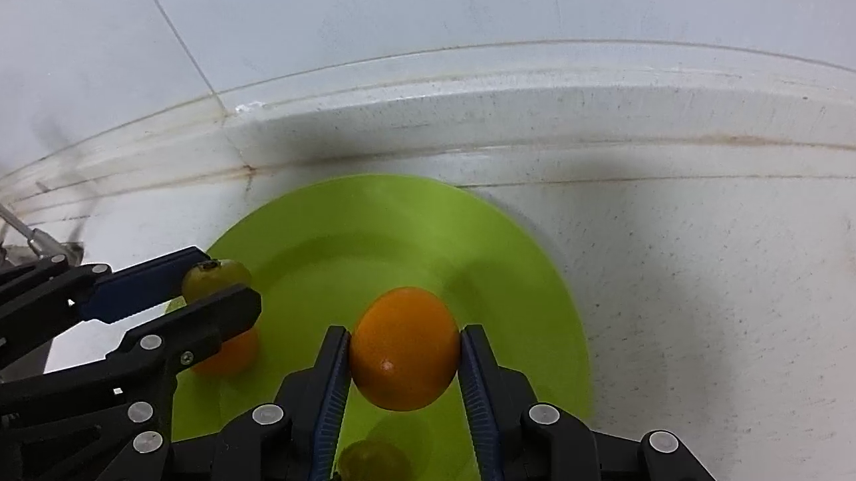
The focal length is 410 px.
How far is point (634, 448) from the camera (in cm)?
6.5
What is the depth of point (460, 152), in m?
0.240
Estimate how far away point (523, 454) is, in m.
0.069
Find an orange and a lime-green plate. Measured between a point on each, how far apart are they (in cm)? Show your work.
Orange: pixel (404, 344), depth ~ 10.2 cm
Lime-green plate: pixel (326, 247), depth ~ 21.1 cm
Difference in the image plane ~ 4.5 cm
Depth difference = 21.1 - 10.2 = 10.9 cm
Distance = sqrt(difference in the image plane**2 + depth difference**2) = sqrt(4.5**2 + 10.9**2) = 11.8 cm
